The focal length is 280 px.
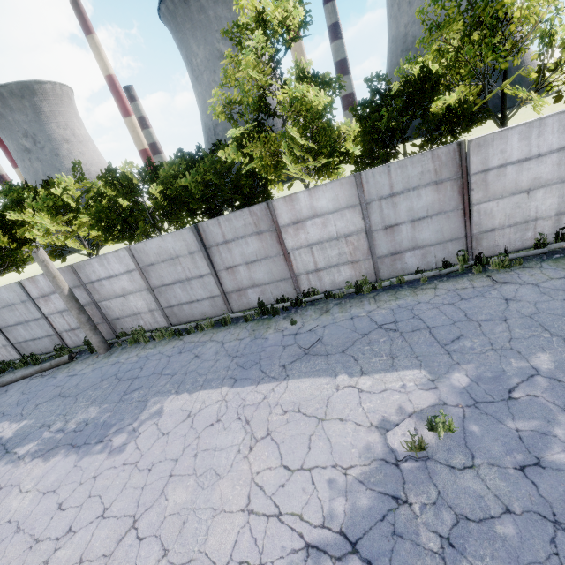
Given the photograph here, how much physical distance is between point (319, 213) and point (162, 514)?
27.6ft

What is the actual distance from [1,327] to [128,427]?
1168 centimetres

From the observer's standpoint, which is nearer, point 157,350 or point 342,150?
point 157,350

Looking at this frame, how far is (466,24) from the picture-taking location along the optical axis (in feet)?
40.6

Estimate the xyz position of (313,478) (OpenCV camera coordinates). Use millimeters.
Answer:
(518, 3248, 4672)

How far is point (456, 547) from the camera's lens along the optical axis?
3.43m

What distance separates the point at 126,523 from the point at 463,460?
5.75 m

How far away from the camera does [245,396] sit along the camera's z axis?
6.91 m

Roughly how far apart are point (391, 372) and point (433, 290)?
3.55m

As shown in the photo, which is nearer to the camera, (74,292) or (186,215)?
(74,292)

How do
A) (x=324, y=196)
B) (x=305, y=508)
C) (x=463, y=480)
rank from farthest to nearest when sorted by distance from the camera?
(x=324, y=196)
(x=305, y=508)
(x=463, y=480)

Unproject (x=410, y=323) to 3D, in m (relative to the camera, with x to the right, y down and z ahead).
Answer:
(3.38, 1.08, 7.43)

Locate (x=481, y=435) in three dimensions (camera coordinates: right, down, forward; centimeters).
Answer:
(315, 242, 446)

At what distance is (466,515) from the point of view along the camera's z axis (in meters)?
3.67

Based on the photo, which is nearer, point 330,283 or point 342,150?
point 330,283

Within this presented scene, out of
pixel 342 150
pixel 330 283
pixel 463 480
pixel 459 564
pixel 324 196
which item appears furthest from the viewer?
pixel 342 150

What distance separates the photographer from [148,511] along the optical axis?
16.6ft

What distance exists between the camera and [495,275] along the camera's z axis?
8008mm

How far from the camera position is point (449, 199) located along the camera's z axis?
8.57m

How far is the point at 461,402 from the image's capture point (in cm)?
506

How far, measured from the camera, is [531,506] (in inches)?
140

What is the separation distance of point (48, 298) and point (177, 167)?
8.12m

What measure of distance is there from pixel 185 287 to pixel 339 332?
21.1 ft
